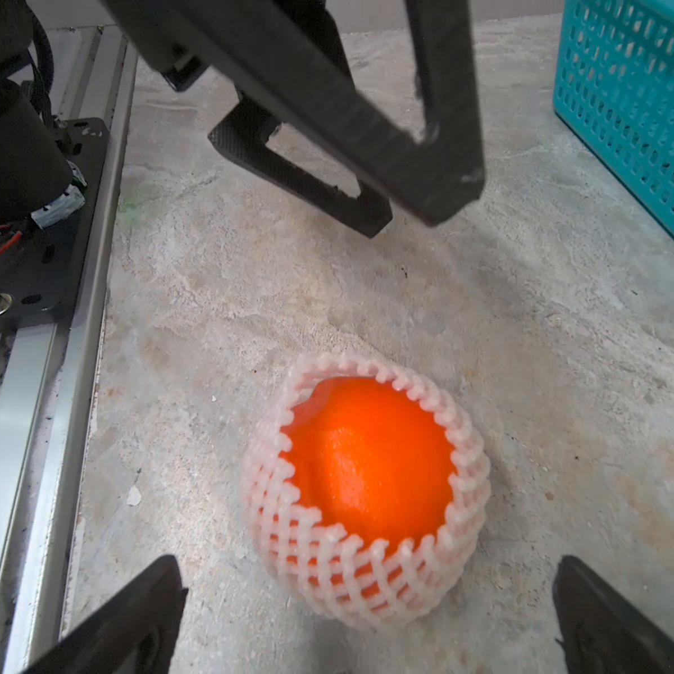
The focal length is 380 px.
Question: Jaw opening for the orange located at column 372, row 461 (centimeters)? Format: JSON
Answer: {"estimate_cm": 5.5}

